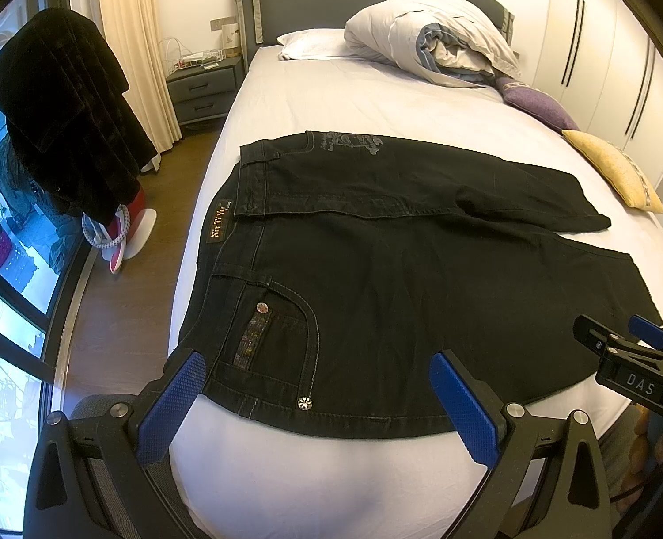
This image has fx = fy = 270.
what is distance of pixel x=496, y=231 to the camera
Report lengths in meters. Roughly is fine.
0.27 m

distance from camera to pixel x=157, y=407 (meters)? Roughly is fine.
0.06 m

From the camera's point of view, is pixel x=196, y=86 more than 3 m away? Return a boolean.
false

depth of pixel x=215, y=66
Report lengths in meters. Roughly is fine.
1.21 m

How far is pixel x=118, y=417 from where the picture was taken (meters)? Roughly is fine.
0.05 m

